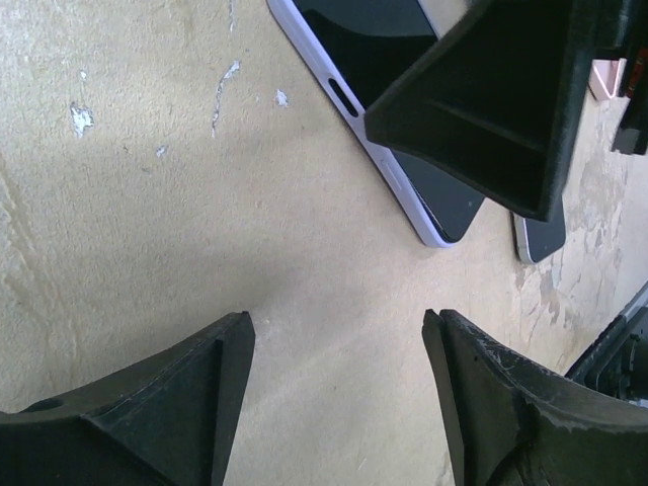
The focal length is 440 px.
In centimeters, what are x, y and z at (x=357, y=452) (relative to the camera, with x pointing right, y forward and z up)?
(1.6, 19.9, -9.7)

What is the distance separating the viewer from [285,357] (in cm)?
17.4

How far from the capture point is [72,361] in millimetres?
129

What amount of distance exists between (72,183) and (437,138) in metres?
0.11

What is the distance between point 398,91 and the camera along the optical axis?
0.14m

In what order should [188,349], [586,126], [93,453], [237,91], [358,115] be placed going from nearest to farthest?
[93,453], [188,349], [237,91], [358,115], [586,126]

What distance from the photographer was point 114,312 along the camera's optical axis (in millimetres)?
136

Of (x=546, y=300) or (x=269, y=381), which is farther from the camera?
(x=546, y=300)

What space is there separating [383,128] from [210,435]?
0.12 m

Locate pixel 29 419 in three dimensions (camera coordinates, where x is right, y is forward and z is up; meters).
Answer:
(-0.038, 0.060, -0.023)

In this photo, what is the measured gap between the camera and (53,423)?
5.8 cm

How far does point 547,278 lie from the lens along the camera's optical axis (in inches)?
12.86

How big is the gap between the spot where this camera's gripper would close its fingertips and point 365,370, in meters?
0.06

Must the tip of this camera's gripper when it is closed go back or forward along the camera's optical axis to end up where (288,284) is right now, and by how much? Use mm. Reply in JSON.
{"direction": "forward", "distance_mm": 27}

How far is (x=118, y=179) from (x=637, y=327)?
52.8 centimetres

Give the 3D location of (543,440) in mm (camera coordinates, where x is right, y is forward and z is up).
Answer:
(32, 59, -29)

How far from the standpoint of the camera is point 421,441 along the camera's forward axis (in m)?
0.23

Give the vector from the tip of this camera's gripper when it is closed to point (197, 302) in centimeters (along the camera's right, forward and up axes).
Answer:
(-4.9, 0.4, 0.6)

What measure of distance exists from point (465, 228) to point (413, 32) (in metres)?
0.10

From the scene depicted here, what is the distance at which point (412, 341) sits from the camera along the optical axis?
223mm

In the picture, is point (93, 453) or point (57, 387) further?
point (57, 387)

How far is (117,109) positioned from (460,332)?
11.9 cm

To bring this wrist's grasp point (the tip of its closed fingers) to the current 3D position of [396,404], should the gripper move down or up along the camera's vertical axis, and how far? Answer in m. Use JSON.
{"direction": "down", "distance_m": 0.055}

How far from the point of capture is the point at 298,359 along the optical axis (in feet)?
0.58

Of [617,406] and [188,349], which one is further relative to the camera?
[188,349]

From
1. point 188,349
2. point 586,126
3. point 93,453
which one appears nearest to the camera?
point 93,453

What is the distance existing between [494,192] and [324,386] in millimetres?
108
